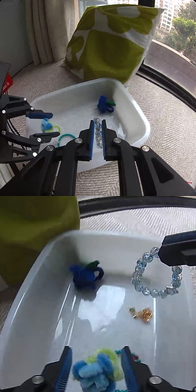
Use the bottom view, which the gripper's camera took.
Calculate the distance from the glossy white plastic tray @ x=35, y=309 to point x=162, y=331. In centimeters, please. ~17.5 centimeters
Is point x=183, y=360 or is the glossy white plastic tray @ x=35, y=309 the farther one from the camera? The glossy white plastic tray @ x=35, y=309
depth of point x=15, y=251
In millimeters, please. ~209 millimeters
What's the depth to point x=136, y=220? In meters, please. ~0.403 meters
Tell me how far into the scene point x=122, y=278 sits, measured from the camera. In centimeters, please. ~27.1 centimeters
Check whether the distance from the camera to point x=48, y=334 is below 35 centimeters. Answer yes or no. Yes
